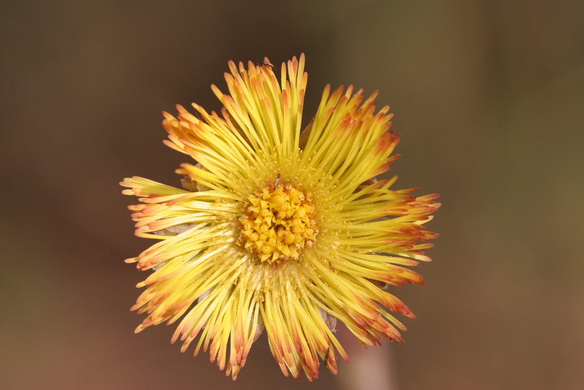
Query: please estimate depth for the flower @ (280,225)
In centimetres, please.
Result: 3.4 cm.
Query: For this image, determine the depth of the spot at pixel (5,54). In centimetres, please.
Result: Roughly 4.4 cm from the viewpoint.
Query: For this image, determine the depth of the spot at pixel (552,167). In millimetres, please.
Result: I'd estimate 47 mm.
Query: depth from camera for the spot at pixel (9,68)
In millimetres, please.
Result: 44 mm or so.
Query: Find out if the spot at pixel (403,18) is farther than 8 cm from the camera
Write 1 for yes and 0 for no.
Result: 0
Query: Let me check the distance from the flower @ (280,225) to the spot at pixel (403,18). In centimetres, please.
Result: Approximately 2.8 cm.
